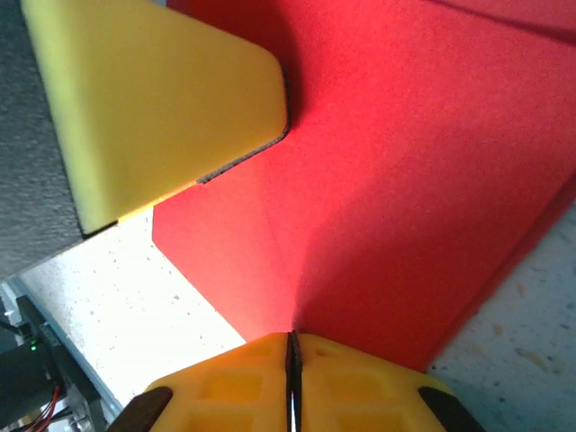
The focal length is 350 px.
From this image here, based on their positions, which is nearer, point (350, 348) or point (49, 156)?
point (49, 156)

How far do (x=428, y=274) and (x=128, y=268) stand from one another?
141 millimetres

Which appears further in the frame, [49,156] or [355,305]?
[355,305]

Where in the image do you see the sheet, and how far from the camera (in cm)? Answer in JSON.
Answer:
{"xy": [405, 180], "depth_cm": 6.0}

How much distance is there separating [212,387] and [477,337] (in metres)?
0.05

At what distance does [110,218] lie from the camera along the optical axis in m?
0.05

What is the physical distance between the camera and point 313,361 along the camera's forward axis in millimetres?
72

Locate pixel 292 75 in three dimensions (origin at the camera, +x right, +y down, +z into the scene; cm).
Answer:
(0.1, -2.9, 7.0)

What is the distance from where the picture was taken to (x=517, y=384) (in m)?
0.06

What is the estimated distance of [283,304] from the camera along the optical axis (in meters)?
0.09

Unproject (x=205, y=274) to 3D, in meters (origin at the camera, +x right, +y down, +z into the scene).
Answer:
(-0.027, 0.018, 0.115)

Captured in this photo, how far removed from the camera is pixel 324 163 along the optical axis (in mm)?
71

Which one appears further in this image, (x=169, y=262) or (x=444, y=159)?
(x=169, y=262)

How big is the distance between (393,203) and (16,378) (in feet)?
1.27

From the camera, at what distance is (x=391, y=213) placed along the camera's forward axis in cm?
6.4

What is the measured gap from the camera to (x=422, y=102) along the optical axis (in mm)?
55

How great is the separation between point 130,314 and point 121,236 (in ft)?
0.15

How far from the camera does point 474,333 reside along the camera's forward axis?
0.198ft
